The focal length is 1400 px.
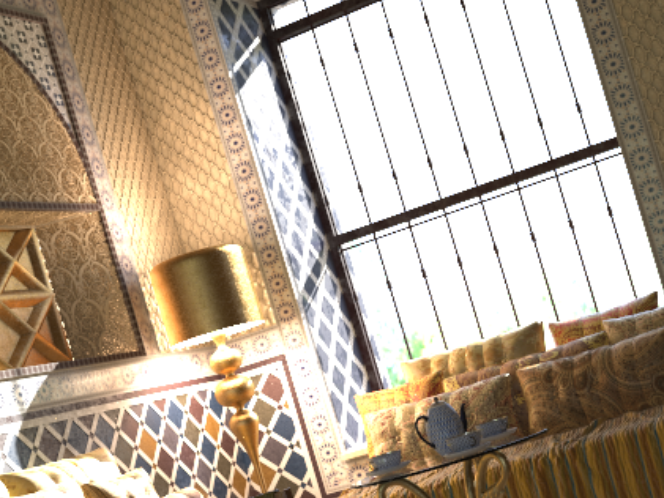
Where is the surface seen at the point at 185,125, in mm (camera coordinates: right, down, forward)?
(-1196, -999, 11584)

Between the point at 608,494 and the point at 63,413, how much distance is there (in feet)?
12.0

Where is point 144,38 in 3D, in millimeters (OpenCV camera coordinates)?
(-1538, -1714, 11721)

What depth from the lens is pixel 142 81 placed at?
11.7m

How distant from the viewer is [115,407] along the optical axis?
9.97 m

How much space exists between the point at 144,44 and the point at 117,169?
48.5 inches

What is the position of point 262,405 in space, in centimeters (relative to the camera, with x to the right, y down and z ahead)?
(-57, 128, 1134)

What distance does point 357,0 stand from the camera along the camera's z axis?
12.0m

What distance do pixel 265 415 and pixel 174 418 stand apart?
37.9 inches

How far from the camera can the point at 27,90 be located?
406 inches

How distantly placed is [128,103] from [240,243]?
147 cm

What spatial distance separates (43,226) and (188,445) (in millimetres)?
1982

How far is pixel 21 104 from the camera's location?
10.2 metres

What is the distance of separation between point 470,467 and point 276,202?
4.40 m

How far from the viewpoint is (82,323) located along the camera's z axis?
10293 millimetres

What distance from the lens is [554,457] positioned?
9.01m

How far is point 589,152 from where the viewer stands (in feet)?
36.8

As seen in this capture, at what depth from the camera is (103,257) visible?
34.6 ft
